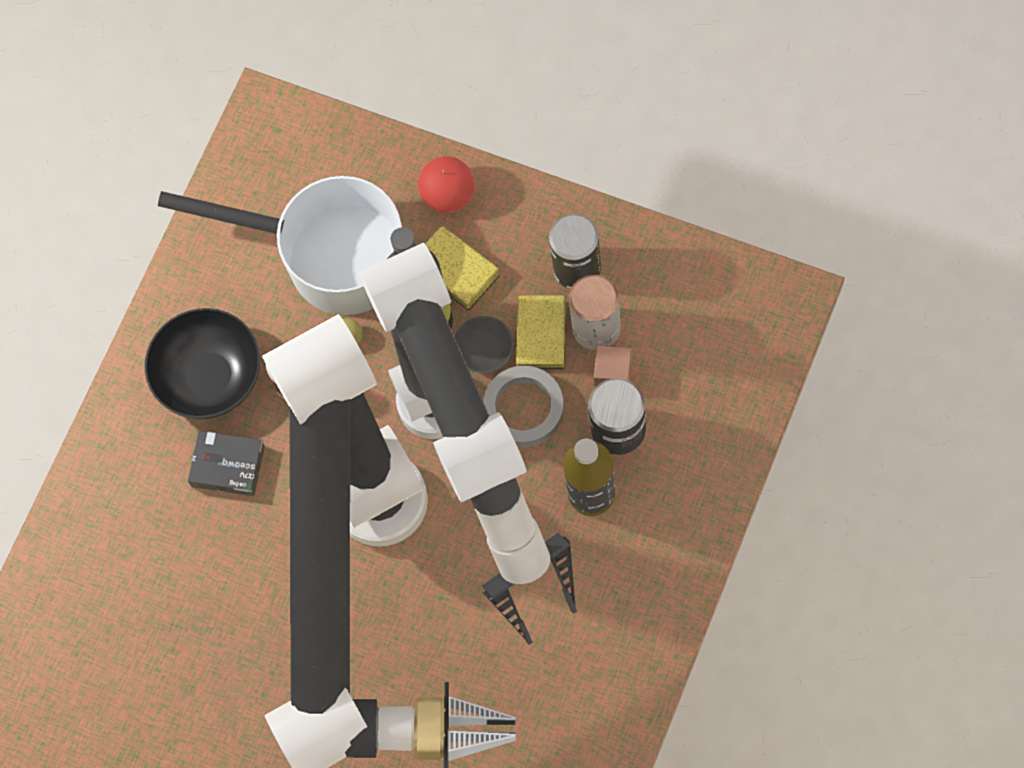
Input: How far away does the can located at (595, 311) sit from the point where this was shot?
A: 6.60 m B: 3.23 m
Output: B
Input: I'm wondering how far the pot located at (320, 237) is from the can located at (595, 311).
A: 0.77 m B: 0.44 m
Output: B
Input: What depth would a depth sensor at the camera report for the pot located at (320, 237)?
A: 7.39 m B: 3.41 m
Output: B
Input: is the spot at pixel (931, 81) behind the spot at pixel (464, 281) depth-wise
A: Yes B: No
Output: A
Input: In three-dimensional space, how far apart are the spot at pixel (471, 268) and the sponge located at (541, 332)?
A: 0.03 m B: 0.28 m C: 0.06 m D: 0.14 m
Output: D
